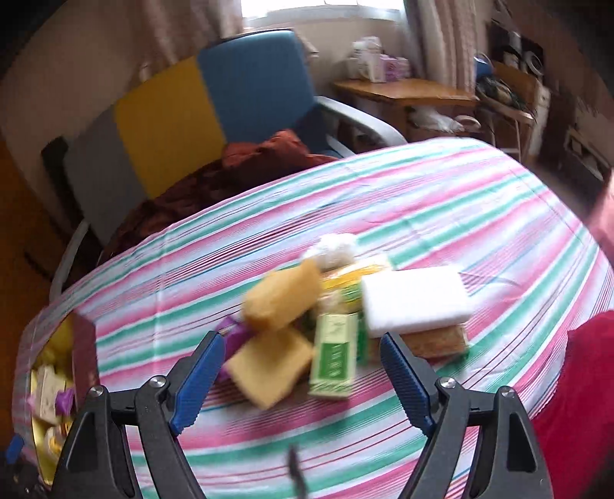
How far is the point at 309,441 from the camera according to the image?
16.0cm

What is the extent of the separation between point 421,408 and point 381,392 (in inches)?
5.12

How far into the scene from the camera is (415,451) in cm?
13.3

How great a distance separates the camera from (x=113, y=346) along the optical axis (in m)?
0.26

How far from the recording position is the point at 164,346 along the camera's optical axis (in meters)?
0.24

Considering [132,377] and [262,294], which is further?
[132,377]

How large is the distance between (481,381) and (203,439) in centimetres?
26.9

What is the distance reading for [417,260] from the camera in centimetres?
25.1

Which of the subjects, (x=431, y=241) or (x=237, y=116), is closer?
(x=431, y=241)

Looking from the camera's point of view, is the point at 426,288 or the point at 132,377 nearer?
the point at 426,288

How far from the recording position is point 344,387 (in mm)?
160

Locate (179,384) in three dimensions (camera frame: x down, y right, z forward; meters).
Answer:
(0.043, -0.045, 0.070)

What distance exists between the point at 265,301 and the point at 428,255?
19.6 cm

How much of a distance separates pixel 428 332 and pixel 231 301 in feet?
0.70

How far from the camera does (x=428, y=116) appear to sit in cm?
69.6

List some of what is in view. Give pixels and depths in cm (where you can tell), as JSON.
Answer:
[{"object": "green box", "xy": [334, 363], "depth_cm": 17.5}, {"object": "purple wrapper", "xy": [236, 336], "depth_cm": 20.1}, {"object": "white block", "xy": [416, 299], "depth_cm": 18.1}, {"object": "red cloth", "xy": [576, 402]}, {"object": "wooden table", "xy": [403, 90], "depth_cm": 66.9}]

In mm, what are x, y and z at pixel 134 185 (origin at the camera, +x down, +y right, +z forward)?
(-332, -675, 734)

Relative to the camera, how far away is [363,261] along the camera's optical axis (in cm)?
24.5
